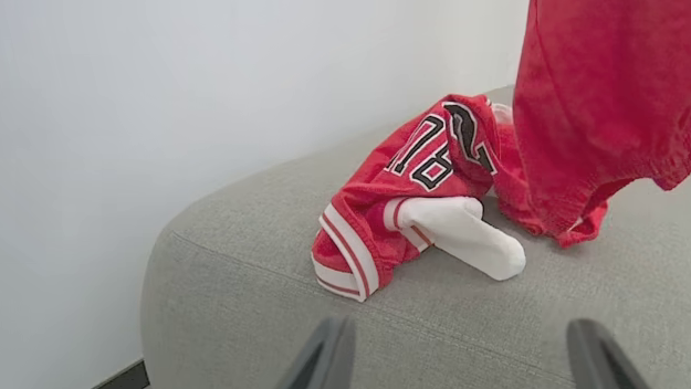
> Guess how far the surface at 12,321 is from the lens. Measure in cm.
67.8 centimeters
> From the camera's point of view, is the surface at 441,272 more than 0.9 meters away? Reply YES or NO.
NO
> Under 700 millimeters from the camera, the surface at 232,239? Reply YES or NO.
YES
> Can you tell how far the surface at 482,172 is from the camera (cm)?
47.6 centimeters
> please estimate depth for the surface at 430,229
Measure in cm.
42.4 centimeters
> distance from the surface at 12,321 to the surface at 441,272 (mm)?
517 millimeters
